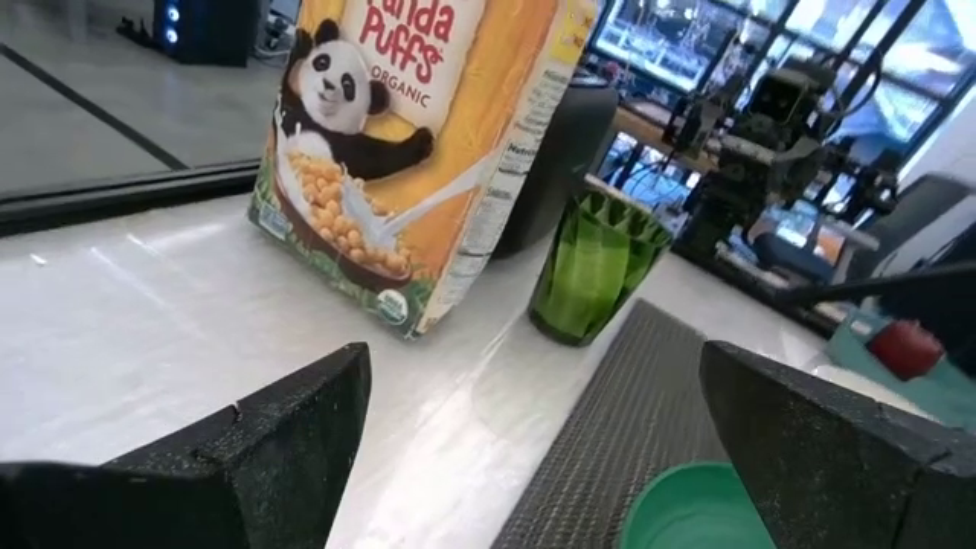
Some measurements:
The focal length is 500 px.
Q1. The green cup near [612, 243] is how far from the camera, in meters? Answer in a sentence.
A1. The camera is separated from the green cup near [612, 243] by 0.370 m.

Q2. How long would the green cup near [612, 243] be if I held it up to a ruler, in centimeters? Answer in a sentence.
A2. Measured end to end, the green cup near [612, 243] is approximately 13.6 cm.

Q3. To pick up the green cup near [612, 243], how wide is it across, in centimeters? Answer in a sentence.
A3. The real-world width of the green cup near [612, 243] is close to 7.6 cm.

